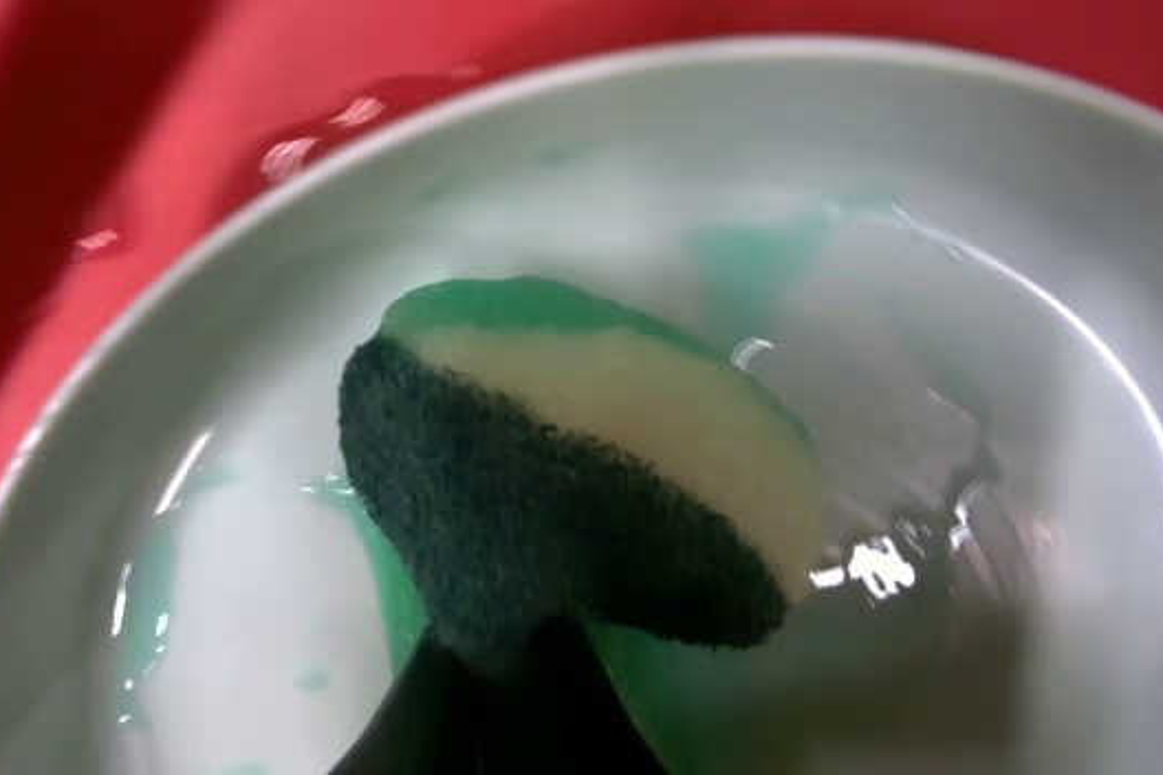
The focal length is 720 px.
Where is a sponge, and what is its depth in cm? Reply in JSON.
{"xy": [584, 474], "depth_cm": 7.9}
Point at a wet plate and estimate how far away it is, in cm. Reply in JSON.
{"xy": [908, 216], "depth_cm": 8.7}
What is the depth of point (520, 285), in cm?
8.8
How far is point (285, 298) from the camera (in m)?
0.090
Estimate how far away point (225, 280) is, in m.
0.088
